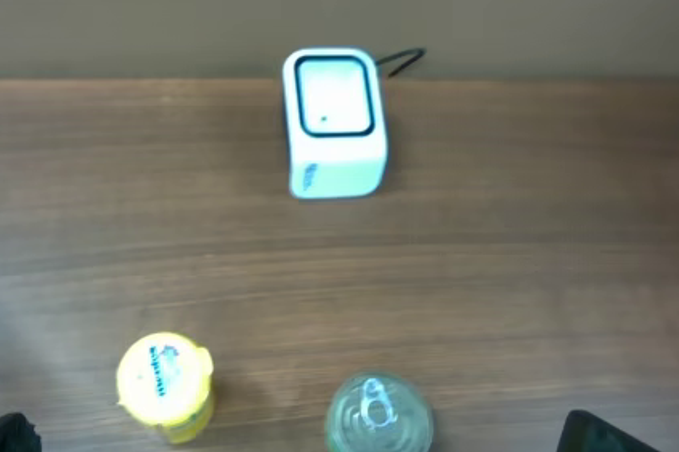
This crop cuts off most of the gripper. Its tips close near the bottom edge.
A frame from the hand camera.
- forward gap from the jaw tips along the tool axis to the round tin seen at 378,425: 22 cm
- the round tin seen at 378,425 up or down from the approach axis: down
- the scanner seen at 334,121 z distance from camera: 48 cm
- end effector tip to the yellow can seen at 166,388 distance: 24 cm
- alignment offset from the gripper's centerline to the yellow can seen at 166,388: 8 cm left and 14 cm down
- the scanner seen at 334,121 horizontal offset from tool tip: 3 cm right
